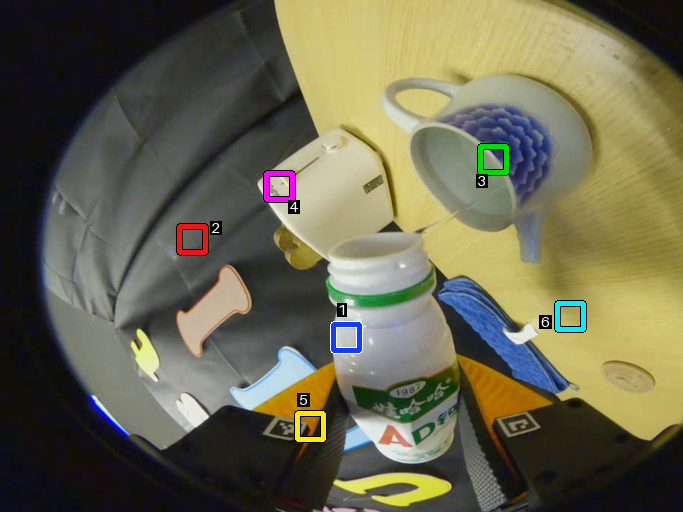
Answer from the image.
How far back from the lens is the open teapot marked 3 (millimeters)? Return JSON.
{"answer_mm": 66}
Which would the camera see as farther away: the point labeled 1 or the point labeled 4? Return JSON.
{"answer": "point labeled 4"}
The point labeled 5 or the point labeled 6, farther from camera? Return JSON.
{"answer": "point labeled 6"}
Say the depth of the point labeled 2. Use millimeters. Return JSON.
{"answer_mm": 514}
